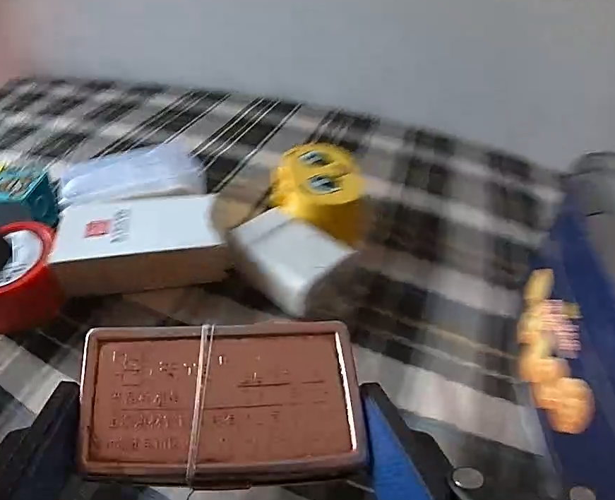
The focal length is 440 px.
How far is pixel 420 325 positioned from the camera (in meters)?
0.19

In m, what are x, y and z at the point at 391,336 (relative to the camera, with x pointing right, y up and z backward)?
(0.037, -0.037, -0.184)

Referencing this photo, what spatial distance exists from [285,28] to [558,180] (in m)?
0.27

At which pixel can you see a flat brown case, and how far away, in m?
[269,402], 0.101 m

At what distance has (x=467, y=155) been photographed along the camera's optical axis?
0.33 metres

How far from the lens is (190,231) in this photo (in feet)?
0.60

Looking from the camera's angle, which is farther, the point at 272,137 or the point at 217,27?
the point at 217,27

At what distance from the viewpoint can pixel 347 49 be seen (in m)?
0.35

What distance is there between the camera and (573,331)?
134 millimetres

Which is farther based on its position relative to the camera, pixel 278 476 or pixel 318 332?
pixel 318 332

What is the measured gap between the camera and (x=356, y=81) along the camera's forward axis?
362 millimetres

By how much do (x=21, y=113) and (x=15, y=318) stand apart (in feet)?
1.03

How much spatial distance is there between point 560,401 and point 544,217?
0.17 meters

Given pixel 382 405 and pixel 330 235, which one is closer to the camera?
pixel 382 405

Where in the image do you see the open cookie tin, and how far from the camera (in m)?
[580, 353], 0.128 m

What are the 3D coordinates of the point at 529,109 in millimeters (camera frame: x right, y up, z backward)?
(195, 119, -324)

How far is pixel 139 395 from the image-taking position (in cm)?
9.6

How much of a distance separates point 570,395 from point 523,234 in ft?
0.47

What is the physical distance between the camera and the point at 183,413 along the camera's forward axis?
0.10m
